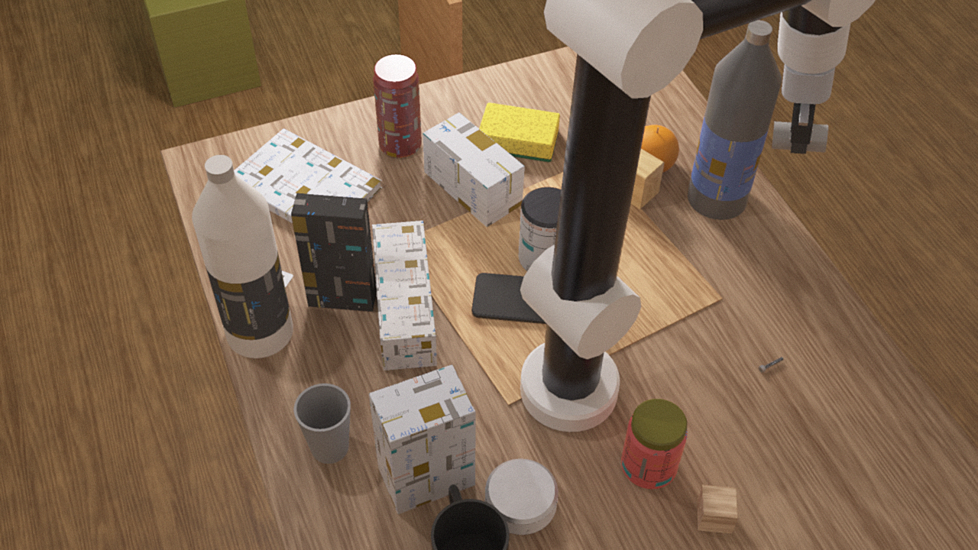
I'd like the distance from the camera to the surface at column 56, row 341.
2.58 metres

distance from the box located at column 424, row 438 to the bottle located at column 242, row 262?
0.31 metres

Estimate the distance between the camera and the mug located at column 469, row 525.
1.27 metres

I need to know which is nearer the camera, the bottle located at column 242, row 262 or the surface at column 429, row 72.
The bottle located at column 242, row 262

